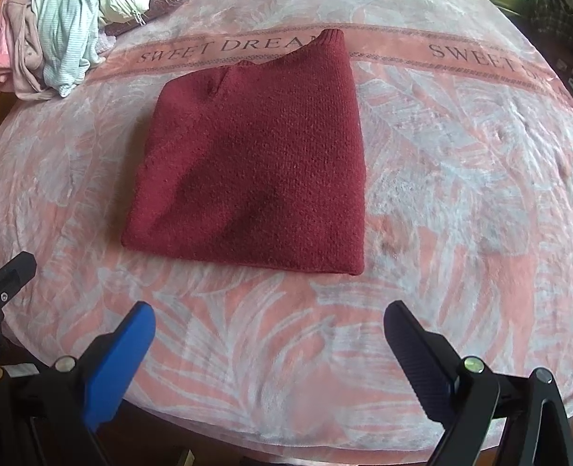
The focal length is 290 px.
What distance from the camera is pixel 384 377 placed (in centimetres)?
21.4

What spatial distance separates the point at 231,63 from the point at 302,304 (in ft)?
1.284

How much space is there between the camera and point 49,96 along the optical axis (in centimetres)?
52.2

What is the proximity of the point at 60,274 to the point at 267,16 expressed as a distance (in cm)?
61.8

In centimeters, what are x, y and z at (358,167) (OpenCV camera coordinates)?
(6.4, -5.7, 24.6)

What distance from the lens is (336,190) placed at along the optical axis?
9.42 inches

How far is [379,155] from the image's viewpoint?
0.306 metres

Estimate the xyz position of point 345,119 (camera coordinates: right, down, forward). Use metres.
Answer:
(0.057, -0.107, 0.256)

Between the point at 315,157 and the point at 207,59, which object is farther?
the point at 207,59

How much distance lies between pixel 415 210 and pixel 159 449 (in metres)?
0.864

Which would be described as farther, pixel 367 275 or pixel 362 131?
pixel 362 131

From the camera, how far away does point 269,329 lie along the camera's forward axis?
0.248m

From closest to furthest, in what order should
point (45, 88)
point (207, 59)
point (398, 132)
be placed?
1. point (398, 132)
2. point (207, 59)
3. point (45, 88)

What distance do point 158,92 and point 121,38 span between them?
429mm

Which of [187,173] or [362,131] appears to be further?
[362,131]

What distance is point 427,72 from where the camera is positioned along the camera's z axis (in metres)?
0.358

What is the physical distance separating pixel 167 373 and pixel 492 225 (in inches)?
14.43

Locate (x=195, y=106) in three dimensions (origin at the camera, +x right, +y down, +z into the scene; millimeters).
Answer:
(-103, -144, 296)

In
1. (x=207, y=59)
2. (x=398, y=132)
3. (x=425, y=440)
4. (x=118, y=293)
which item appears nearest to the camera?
(x=425, y=440)

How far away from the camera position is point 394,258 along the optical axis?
25.9 centimetres

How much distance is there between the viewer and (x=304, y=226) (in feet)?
0.771

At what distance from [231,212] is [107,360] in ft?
0.621

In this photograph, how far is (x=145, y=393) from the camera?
233mm
